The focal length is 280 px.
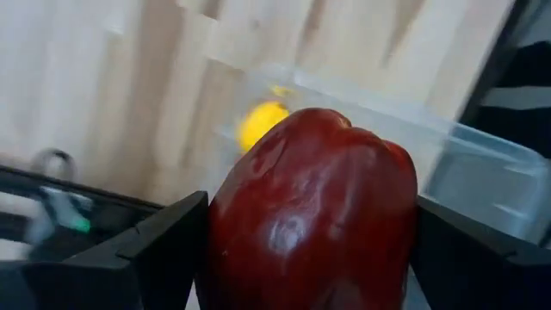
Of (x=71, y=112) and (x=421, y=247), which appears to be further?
(x=71, y=112)

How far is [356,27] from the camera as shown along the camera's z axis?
1.054 feet

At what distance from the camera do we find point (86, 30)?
0.927ft

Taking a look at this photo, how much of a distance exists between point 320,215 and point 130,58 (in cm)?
30.3

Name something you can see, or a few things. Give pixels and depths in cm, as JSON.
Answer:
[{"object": "dark red apple", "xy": [314, 207], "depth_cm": 7.4}]

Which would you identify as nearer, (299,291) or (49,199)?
(299,291)

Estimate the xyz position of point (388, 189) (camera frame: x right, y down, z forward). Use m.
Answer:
(0.032, 0.009, 0.081)

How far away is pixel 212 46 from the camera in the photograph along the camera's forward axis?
304 mm

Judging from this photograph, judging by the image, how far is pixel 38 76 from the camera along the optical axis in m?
0.286

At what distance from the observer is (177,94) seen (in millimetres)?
311

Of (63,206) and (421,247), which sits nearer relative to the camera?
(421,247)

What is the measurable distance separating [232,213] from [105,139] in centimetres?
29.3

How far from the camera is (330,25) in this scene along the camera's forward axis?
31.6 cm

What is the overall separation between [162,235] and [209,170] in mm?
273

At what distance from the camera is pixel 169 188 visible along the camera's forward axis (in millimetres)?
337

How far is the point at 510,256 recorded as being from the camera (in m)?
0.061

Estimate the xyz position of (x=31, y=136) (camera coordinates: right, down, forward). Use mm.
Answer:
(-267, -23, 300)

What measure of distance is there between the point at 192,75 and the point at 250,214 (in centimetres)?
26.8
